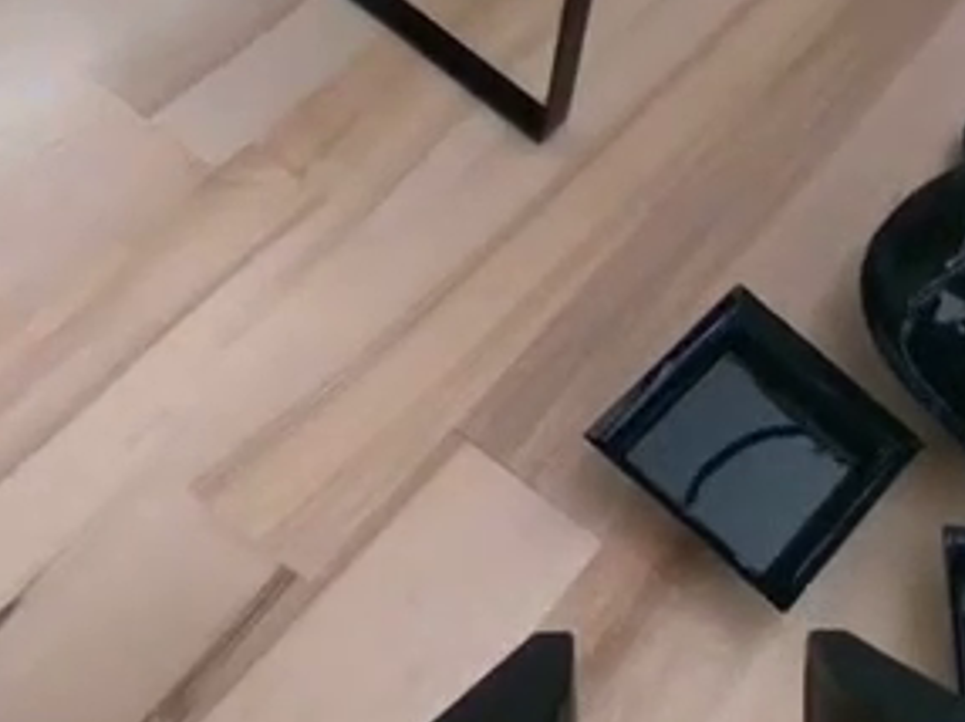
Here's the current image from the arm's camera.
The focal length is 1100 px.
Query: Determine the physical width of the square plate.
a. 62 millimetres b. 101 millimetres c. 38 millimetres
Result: a
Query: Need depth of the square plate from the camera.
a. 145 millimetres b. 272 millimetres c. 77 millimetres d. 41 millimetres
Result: b
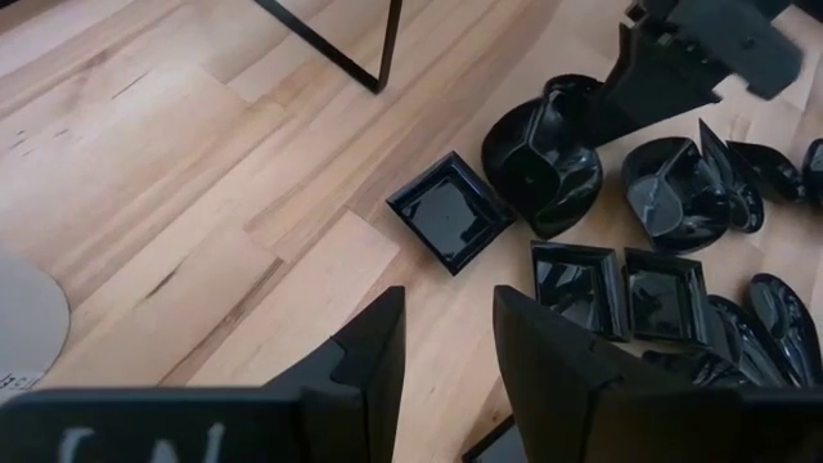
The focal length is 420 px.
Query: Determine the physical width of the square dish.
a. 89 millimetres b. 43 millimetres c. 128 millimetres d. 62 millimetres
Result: d
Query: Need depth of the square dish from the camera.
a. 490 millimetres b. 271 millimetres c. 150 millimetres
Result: b
